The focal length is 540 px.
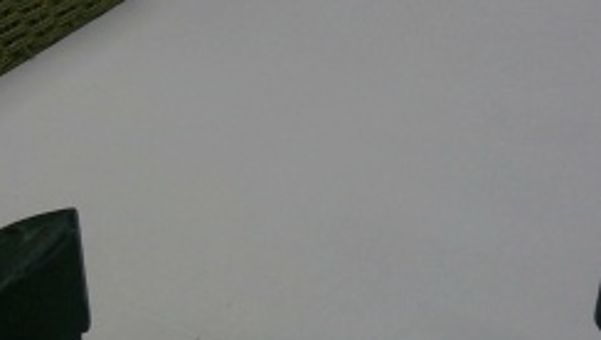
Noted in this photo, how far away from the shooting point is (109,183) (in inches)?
10.98

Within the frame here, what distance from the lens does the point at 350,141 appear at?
26.9 cm

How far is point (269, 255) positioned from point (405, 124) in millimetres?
103

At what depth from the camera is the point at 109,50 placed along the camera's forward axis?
41.8 centimetres

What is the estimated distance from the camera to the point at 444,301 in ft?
0.614

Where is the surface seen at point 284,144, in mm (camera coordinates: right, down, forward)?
(-8, -13, 278)

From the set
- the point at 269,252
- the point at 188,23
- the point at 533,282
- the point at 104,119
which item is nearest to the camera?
the point at 533,282

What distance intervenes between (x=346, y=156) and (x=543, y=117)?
0.314ft

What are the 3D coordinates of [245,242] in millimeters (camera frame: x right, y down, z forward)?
(-24, 31, 228)

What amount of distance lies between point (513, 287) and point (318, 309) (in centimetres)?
6.9

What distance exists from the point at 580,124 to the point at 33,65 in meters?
0.390

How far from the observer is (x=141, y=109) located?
0.336m

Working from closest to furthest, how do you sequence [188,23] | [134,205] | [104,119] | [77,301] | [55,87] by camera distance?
[77,301] < [134,205] < [104,119] < [55,87] < [188,23]

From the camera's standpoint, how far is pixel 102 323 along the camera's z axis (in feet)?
0.676

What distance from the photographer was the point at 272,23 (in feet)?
1.321

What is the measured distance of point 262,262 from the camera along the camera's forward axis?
0.711 feet

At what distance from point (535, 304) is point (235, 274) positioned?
4.39 inches

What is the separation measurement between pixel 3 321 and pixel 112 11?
47.3cm

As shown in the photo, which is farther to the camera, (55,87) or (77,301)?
(55,87)

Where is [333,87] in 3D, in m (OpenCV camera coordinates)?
(0.019, -0.047, 0.313)

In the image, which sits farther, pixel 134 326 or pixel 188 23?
pixel 188 23

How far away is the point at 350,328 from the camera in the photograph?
186 millimetres

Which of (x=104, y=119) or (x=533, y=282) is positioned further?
(x=104, y=119)
